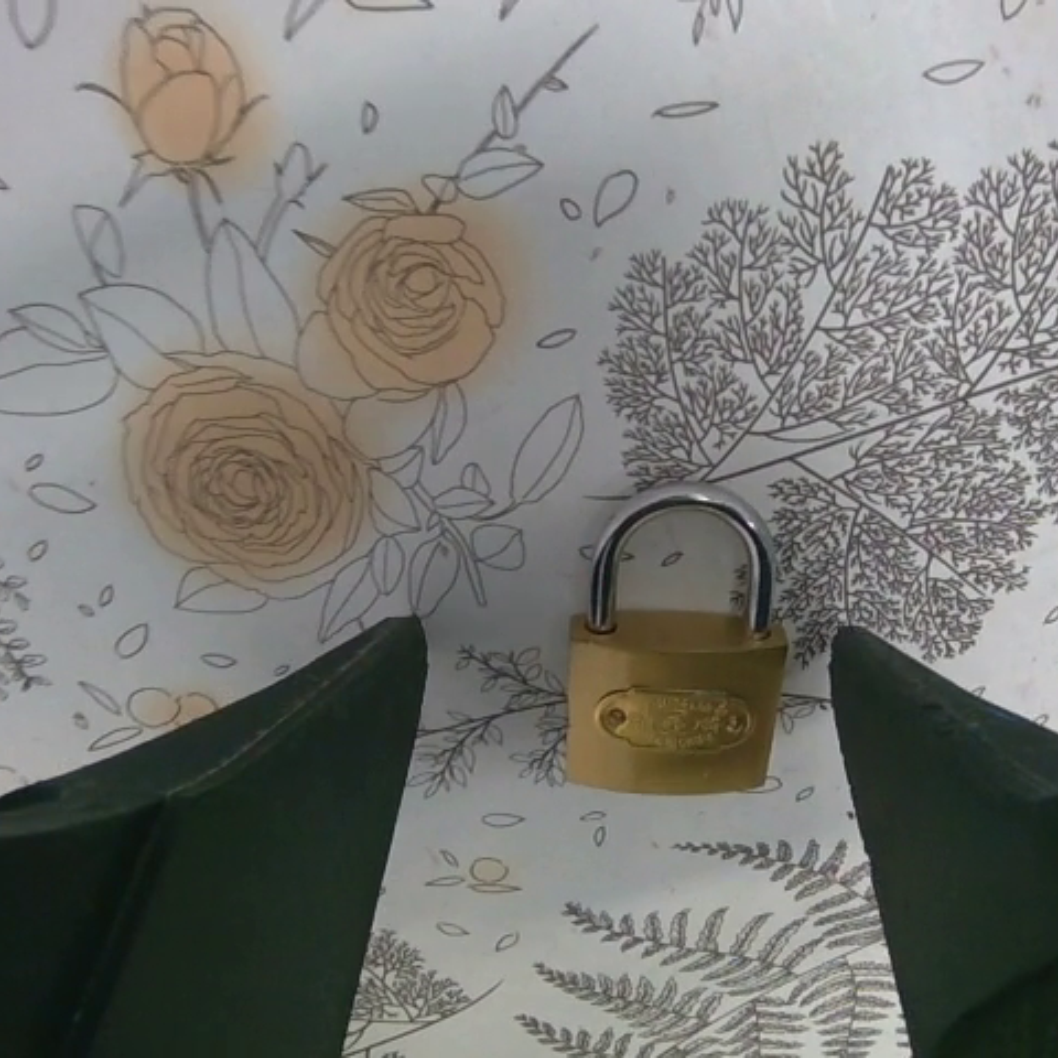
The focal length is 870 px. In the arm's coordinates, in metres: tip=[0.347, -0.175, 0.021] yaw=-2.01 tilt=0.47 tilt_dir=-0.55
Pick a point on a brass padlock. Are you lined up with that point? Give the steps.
Brass padlock: pixel (673, 688)
Going straight down, the gripper lands at: (625, 641)
Offset right in the picture ≈ 0.008 m
Offset up in the picture ≈ -0.006 m
Picture right, in the arm's axes = (cos(yaw), sin(yaw)) = (cos(-2.01), sin(-2.01)) = (-0.425, -0.905)
Picture up, in the arm's axes = (-sin(yaw), cos(yaw)) = (0.905, -0.425)
Move = offset right * picture right + offset up * picture up = 0.008 * (-0.425, -0.905) + (-0.006) * (0.905, -0.425) = (-0.009, -0.005) m
Goal = tip + move = (0.347, -0.175) + (-0.009, -0.005) = (0.338, -0.180) m
Distance to move = sqrt((-0.009)^2 + (-0.005)^2) = 0.010 m
Lined up (within 0.02 m)? 0.010 < 0.02, so yes
